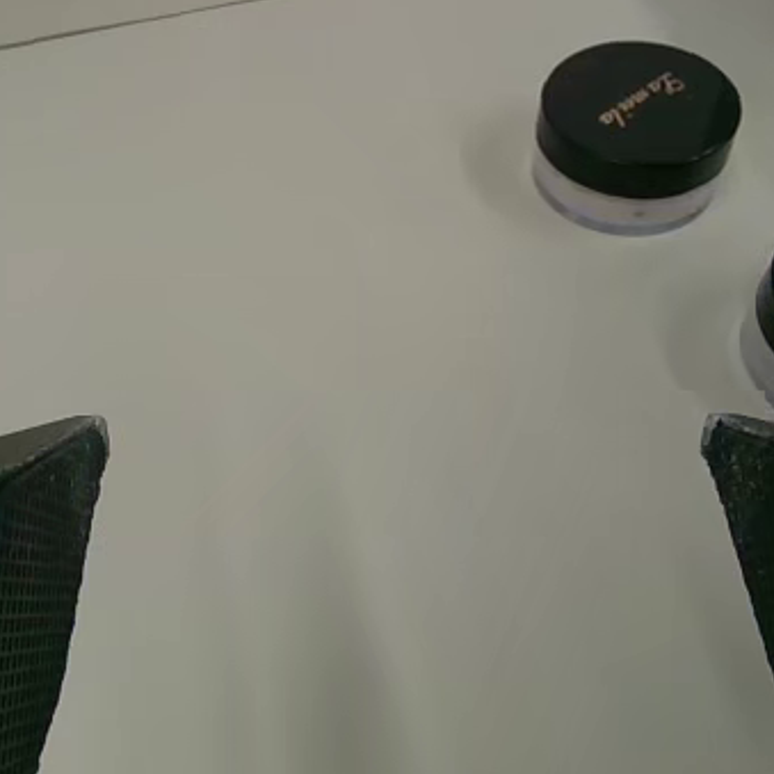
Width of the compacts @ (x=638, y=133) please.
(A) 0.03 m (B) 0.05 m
B

